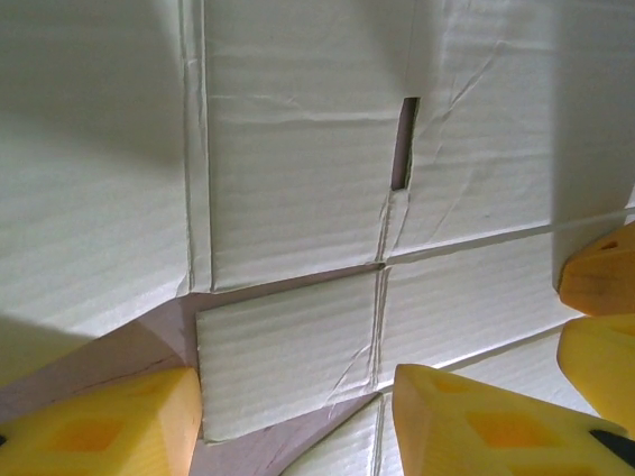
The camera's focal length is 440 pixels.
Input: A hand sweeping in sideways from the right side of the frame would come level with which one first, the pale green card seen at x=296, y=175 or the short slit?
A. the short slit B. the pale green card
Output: A
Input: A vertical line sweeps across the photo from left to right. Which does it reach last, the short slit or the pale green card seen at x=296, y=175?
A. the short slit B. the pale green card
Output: A
